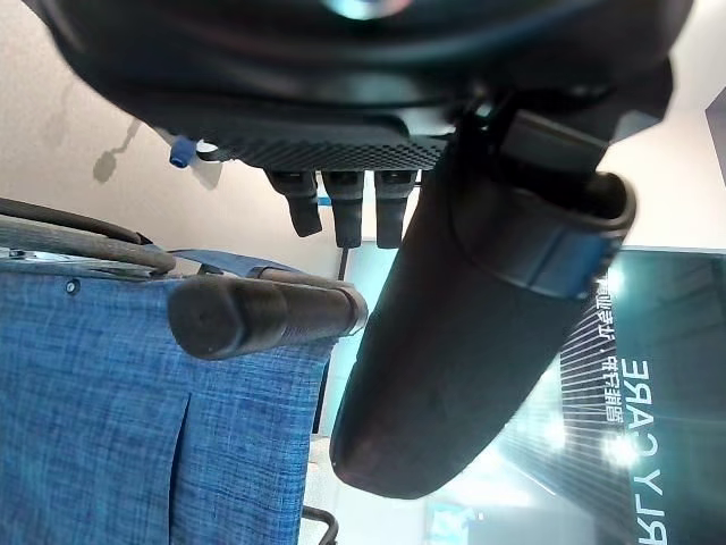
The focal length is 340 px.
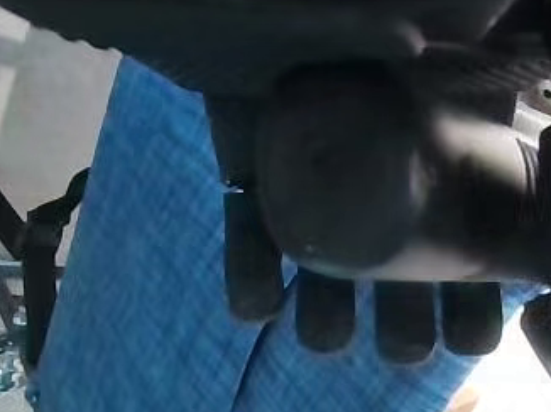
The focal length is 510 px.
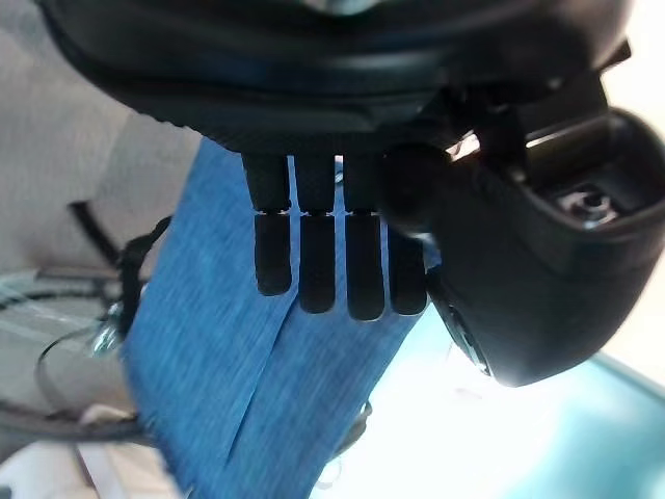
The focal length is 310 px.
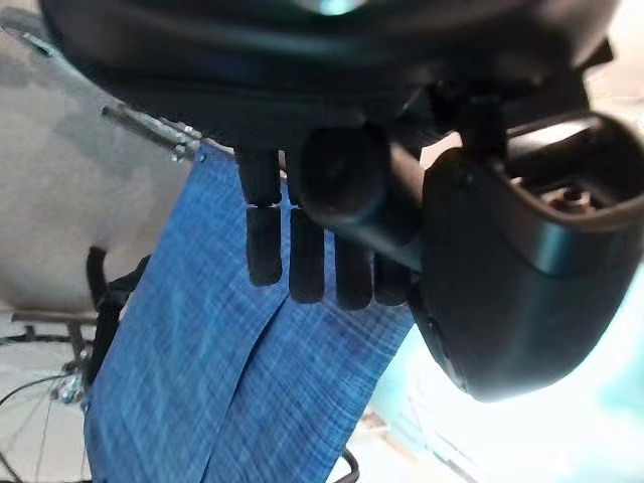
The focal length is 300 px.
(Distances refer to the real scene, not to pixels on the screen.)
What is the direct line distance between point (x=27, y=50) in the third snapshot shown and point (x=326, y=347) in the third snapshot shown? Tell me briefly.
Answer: The distance is about 0.704 meters.
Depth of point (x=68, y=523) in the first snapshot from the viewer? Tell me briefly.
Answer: I'd say 0.256 meters.
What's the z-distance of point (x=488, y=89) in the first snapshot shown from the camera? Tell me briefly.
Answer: 0.046 meters or so.
